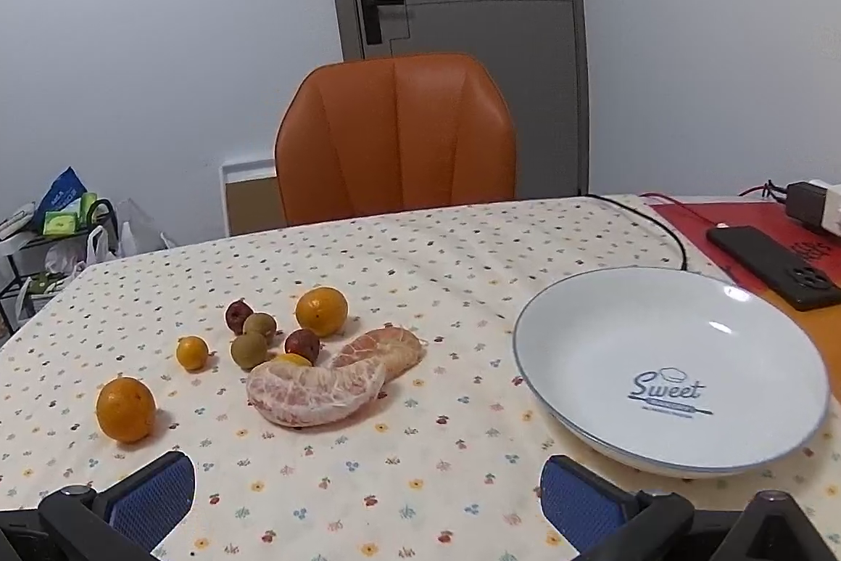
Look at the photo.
In a mirrored, selfie-style preview of this shot, which way from the peeled pomelo segment @ (295,398) is the large orange @ (125,407): right or left?
(1) left
(2) right
2
Someone meant to say 'the right one' of the large orange @ (125,407) and the peeled pomelo segment @ (295,398), as the camera sees them, but said 'the left one' by mistake. Which did they intend, the large orange @ (125,407) or the peeled pomelo segment @ (295,398)?
(1) the peeled pomelo segment
(2) the large orange
1
